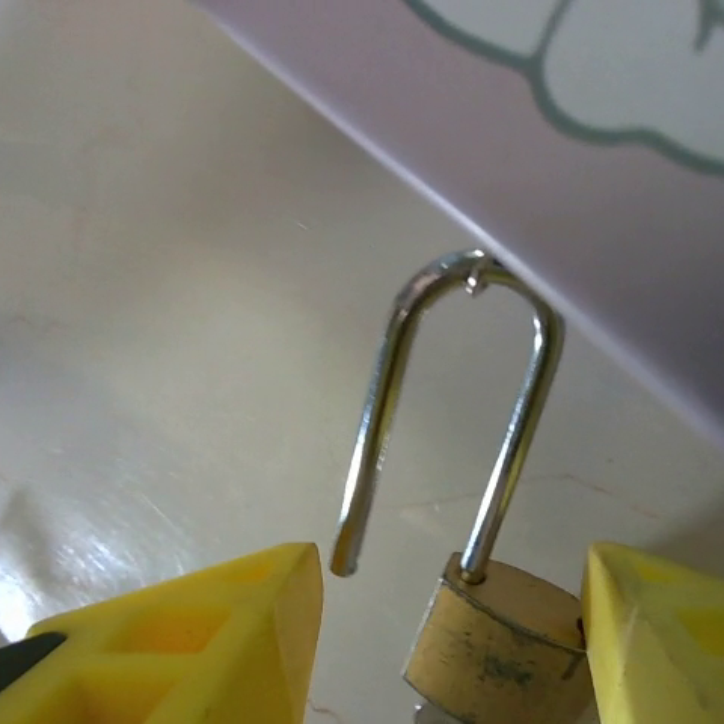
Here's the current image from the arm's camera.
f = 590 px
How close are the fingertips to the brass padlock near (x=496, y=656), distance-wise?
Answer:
About 15 millimetres straight-line.
